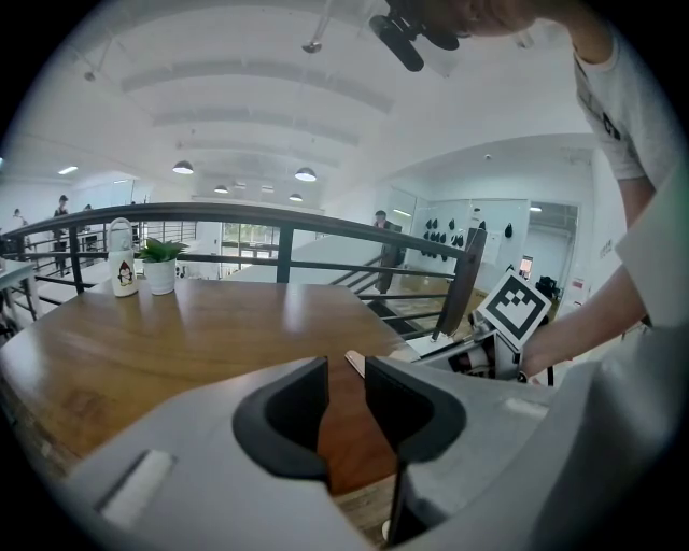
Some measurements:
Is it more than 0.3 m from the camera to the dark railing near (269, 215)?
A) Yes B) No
A
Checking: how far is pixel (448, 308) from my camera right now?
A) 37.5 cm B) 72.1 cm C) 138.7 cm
C
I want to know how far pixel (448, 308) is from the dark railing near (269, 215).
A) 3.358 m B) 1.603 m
B
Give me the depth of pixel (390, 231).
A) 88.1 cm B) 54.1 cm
A
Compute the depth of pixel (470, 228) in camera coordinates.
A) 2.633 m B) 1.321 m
B
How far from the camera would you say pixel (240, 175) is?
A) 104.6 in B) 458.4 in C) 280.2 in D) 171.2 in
D
